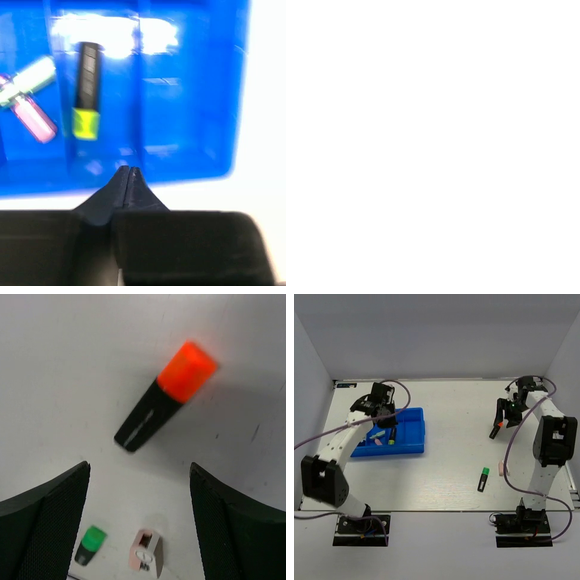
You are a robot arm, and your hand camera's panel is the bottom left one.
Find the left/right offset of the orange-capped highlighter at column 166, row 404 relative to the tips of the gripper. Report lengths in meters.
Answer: Right 0.019 metres.
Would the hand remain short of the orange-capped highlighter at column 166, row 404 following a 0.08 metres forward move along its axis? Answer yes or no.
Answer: No.
